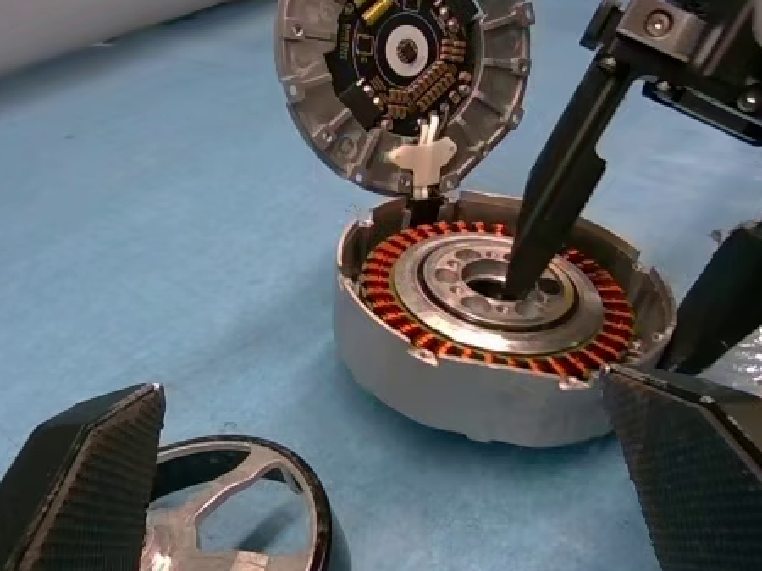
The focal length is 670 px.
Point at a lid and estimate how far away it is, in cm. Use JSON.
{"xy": [403, 9], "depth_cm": 18.5}
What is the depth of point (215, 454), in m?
0.17
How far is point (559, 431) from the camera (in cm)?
16.8
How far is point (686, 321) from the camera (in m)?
0.18
